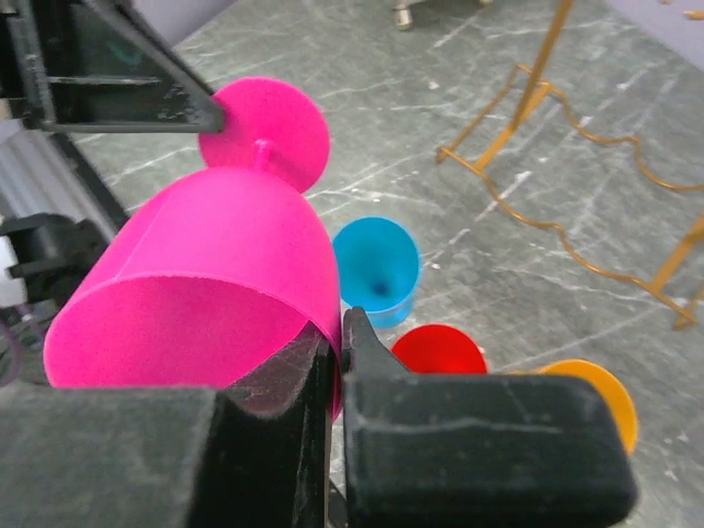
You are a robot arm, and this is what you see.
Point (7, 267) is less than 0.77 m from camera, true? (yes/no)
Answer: yes
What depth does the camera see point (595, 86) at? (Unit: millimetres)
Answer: approximately 580 mm
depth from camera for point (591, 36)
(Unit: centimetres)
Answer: approximately 60.1 cm
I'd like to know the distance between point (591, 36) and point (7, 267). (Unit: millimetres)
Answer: approximately 755 mm
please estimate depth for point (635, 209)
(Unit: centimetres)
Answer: approximately 53.1 cm
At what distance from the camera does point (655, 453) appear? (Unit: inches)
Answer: approximately 18.1 in
